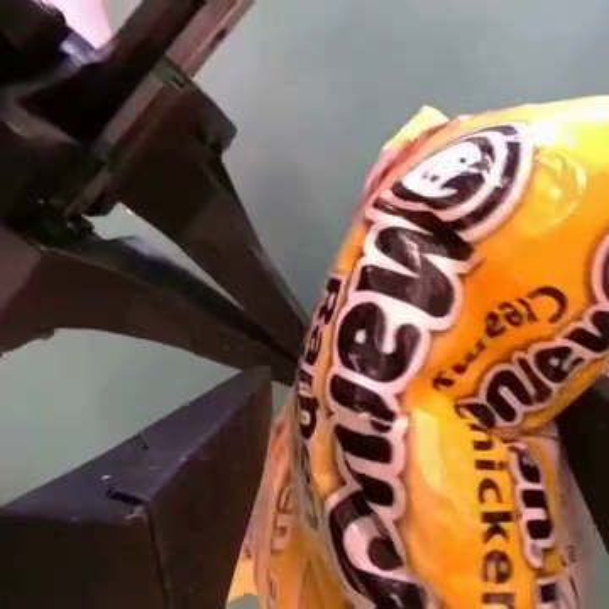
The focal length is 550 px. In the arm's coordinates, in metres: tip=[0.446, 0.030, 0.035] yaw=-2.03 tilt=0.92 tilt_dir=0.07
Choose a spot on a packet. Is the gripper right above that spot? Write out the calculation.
Packet: at (498, 254)
Spot straight below the gripper: (429, 398)
Gap right in the image ≈ 0.026 m
Gap up in the image ≈ 0.014 m
Image right, in the arm's axes = (cos(yaw), sin(yaw)) = (cos(-2.03), sin(-2.03)) = (-0.443, -0.896)
Image up, in the arm's axes = (-sin(yaw), cos(yaw)) = (0.896, -0.443)
Move = gap right * image right + gap up * image up = 0.026 * (-0.443, -0.896) + 0.014 * (0.896, -0.443) = (0.001, -0.029) m
Target = tip + move = (0.446, 0.030) + (0.001, -0.029) = (0.447, 0.001) m
Length of the move = sqrt(0.001^2 + (-0.029)^2) = 0.029 m
Lined up (within 0.02 m)? 0.029 >= 0.02, so no
